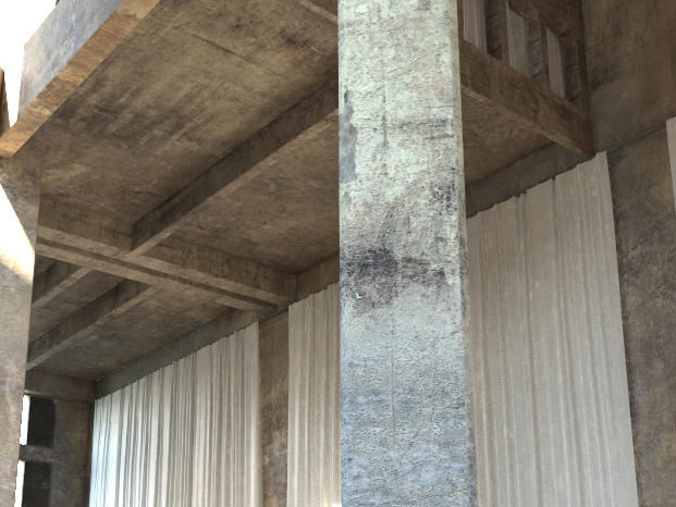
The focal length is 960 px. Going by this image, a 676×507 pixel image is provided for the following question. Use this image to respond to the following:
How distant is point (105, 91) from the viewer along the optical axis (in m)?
13.9

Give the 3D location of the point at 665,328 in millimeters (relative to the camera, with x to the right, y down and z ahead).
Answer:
(4308, 958, 12402)

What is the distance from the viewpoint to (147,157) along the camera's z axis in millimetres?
15516

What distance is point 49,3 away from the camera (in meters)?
9.06

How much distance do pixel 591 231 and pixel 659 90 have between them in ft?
6.92

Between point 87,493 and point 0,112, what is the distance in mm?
18808

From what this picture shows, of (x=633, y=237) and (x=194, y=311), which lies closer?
(x=633, y=237)

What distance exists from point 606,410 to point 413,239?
10.8 meters

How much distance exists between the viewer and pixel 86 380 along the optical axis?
26.0 metres

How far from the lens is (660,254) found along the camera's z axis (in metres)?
12.8

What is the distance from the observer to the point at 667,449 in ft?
38.8

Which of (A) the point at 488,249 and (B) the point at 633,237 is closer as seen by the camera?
(B) the point at 633,237

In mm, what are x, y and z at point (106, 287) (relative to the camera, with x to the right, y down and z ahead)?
(-4787, 738, 20257)

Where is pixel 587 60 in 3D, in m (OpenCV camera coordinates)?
(3.76, -2.87, 14.92)

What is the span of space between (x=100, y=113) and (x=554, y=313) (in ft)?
23.4

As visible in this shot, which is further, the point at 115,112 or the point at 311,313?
the point at 311,313

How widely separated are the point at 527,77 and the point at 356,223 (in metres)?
11.8

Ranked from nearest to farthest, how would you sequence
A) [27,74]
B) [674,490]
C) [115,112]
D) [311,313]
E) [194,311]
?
1. [27,74]
2. [674,490]
3. [115,112]
4. [311,313]
5. [194,311]

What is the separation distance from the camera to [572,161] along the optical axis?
14578mm

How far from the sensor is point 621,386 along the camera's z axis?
12512 mm

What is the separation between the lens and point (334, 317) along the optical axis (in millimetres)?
17961

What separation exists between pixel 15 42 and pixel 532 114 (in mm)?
7260

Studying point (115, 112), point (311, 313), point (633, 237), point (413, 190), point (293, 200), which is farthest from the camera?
point (311, 313)
